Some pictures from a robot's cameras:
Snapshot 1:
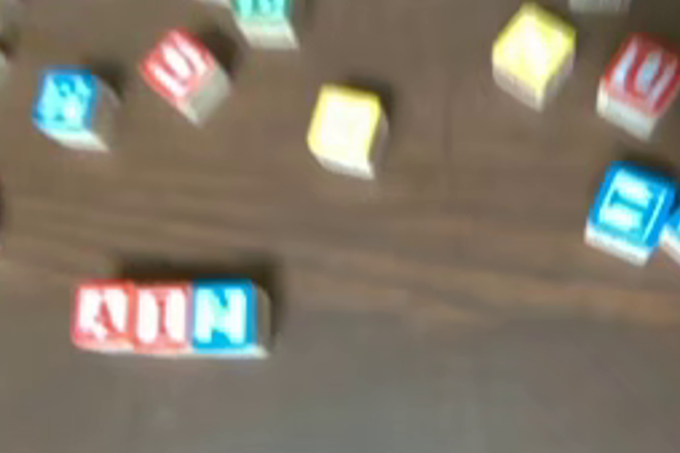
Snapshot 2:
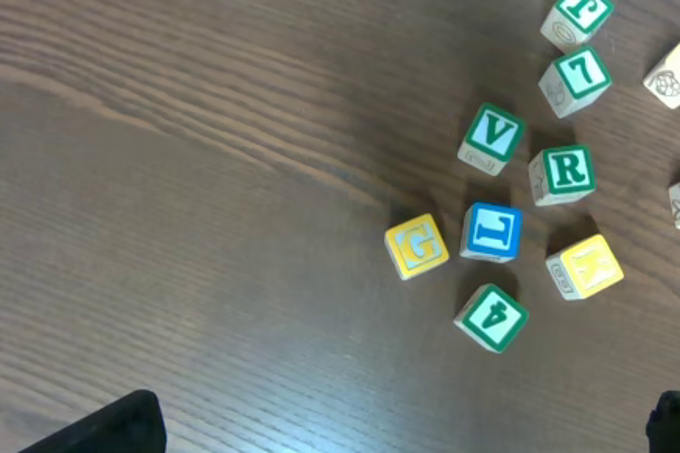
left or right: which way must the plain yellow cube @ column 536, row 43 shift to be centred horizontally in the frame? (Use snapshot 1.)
Left.
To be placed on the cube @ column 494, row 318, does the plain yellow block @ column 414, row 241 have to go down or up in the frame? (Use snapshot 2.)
Down.
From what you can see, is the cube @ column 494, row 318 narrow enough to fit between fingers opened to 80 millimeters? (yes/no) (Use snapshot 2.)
Yes.
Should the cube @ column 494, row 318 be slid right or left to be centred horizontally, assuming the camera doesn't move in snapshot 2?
Left.
